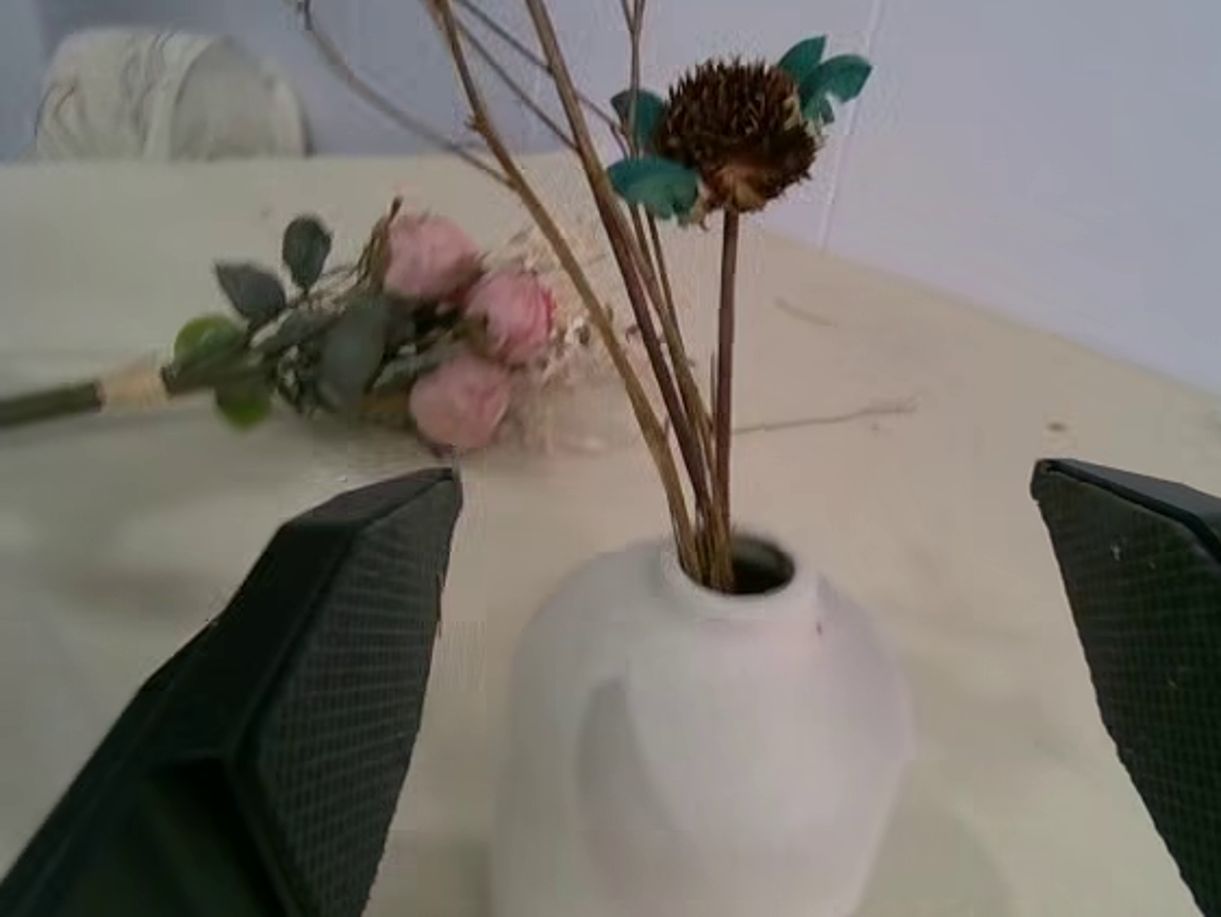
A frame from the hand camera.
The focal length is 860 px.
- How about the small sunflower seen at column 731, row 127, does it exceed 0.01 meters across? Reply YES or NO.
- YES
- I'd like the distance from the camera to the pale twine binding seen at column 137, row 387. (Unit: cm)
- Around 30.1 centimeters
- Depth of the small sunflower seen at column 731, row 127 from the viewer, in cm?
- Around 12.6 centimeters
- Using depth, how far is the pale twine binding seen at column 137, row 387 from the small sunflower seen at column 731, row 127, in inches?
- Around 10.5 inches
